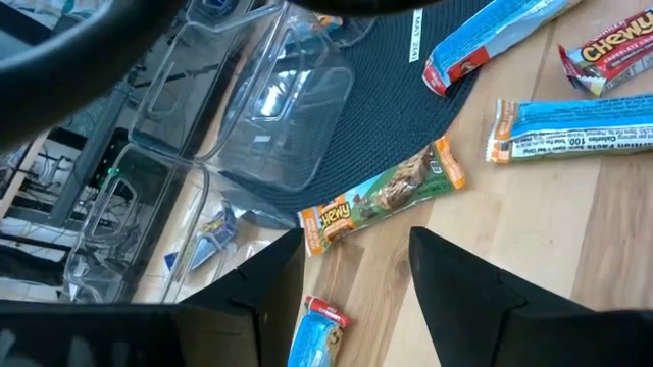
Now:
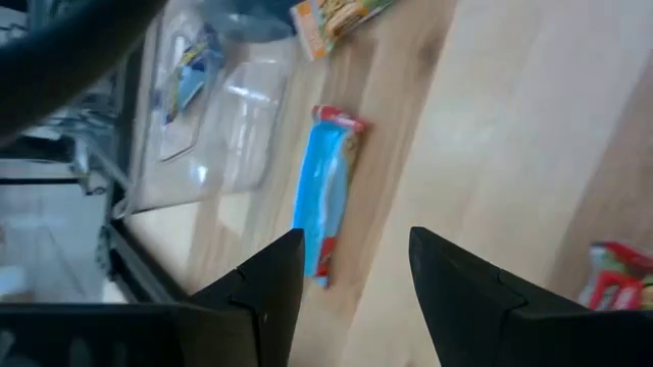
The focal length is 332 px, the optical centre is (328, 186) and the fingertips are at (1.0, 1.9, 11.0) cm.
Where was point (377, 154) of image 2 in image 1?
[359, 348]
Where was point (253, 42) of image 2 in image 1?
[263, 226]
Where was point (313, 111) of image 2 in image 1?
[306, 301]
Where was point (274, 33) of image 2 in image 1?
[282, 224]
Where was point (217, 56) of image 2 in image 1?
[230, 234]
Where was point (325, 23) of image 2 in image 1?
[323, 229]
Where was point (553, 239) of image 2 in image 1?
out of view
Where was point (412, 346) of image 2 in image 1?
out of view
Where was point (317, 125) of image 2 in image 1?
[308, 315]
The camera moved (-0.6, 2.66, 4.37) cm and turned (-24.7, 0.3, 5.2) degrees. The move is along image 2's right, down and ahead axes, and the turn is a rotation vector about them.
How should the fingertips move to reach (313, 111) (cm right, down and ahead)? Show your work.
In image 1: (306, 301)
Lens distortion: small
With the camera's turn undone = (306, 301) rotated by (24.7, -0.3, -5.2) degrees = (309, 155)
Disparity in y = 155 - 111 = 44 px
Pixels from centre = 155 - 186 = -31 px
Depth = (focal length · move down - pixels from centre · move ahead) / disparity = (332 · 2.66 - (-31) · 4.37) / 44 = (883.12 - (-135.47)) / 44 = 1018.59 / 44 = 23.1 cm
Right of the camera = (x - centre x) · depth / focal length = (313 - 328) · 23.1 / 332 = -1.0 cm
Down from the camera = (y - centre y) · depth / focal length = (111 - 186) · 23.1 / 332 = -5.2 cm
Offset = (right, down, depth) - fingertips = (-1.0, -5.2, 23.1) - (1.0, 1.9, 11.0) = (-2.0, -7.1, 12.1) cm
Is that point where the fingertips would close? no
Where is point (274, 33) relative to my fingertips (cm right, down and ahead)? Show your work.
In image 1: (282, 224)
Lens distortion: small
With the camera's turn undone = (282, 224) rotated by (24.7, -0.3, -5.2) degrees = (275, 82)
Disparity in y = 82 - 33 = 49 px
Pixels from centre = 82 - 186 = -104 px
Depth = (focal length · move down - pixels from centre · move ahead) / disparity = (332 · 2.66 - (-104) · 4.37) / 49 = (883.12 - (-454.48)) / 49 = 1337.6 / 49 = 27.3 cm
Right of the camera ≈ -4.5 cm
Down from the camera ≈ -12.8 cm
Offset = (right, down, depth) - fingertips = (-4.5, -12.8, 27.3) - (1.0, 1.9, 11.0) = (-5.5, -14.7, 16.3) cm
Is that point where the fingertips would close? no
